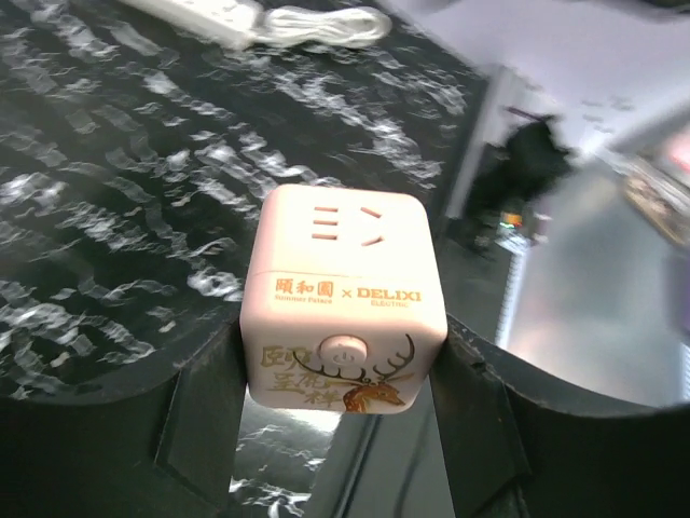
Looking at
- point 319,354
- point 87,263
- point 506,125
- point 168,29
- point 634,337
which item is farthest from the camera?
point 506,125

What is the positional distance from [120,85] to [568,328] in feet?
2.166

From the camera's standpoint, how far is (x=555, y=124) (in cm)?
50.0

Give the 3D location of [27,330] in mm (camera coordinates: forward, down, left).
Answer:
(361, 59, 277)

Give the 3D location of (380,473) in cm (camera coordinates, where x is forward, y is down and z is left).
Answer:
(42.9, 21.6, -3.4)

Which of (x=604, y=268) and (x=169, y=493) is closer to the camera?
(x=169, y=493)

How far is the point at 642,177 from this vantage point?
79.4cm

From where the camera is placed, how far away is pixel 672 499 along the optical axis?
43 mm

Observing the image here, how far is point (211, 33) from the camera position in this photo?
54.0cm

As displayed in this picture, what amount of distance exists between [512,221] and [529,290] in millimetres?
108

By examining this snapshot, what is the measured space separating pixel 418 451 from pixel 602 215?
1.766ft

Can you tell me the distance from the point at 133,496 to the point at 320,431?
379 millimetres

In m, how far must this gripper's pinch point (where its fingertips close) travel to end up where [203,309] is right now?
0.310

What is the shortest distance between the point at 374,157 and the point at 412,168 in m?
0.059

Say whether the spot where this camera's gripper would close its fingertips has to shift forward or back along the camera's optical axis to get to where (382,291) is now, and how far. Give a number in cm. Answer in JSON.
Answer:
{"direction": "back", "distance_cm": 3.7}

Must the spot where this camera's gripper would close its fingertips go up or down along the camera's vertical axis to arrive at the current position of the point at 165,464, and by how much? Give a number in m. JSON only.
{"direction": "down", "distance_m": 0.017}

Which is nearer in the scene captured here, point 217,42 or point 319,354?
point 319,354

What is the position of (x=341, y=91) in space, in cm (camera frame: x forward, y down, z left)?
(59.9, -24.5, 0.8)

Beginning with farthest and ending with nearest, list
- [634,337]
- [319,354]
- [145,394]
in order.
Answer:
1. [634,337]
2. [319,354]
3. [145,394]

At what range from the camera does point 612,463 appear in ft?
0.171

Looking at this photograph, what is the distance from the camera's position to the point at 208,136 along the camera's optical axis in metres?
0.494

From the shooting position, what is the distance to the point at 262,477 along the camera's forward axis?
0.390m

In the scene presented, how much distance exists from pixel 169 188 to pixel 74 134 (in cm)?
10.9

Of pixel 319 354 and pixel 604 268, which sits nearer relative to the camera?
pixel 319 354

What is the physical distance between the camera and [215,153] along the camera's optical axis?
0.489 metres

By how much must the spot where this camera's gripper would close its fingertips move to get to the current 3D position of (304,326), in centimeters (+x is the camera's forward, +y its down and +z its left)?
(-4.2, -0.3, 0.9)

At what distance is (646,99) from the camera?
0.730 m
